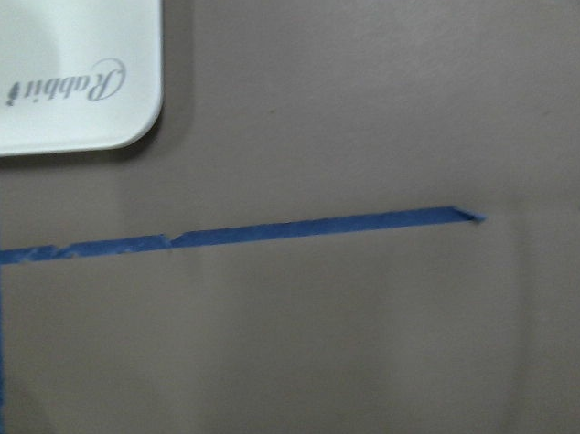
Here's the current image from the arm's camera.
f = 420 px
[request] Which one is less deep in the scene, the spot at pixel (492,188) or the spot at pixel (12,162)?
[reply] The spot at pixel (492,188)
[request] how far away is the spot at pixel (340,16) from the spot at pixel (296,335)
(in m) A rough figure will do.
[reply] 0.20m
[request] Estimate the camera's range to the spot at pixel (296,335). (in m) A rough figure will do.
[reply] 0.26m
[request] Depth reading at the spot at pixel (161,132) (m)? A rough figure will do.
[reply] 0.27m
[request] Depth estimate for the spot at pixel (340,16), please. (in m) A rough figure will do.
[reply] 0.26m
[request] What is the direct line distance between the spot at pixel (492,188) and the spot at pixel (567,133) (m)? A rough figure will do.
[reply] 0.05m
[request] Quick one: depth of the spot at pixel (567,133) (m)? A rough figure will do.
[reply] 0.24m
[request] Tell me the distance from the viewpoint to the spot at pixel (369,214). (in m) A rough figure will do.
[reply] 0.25m
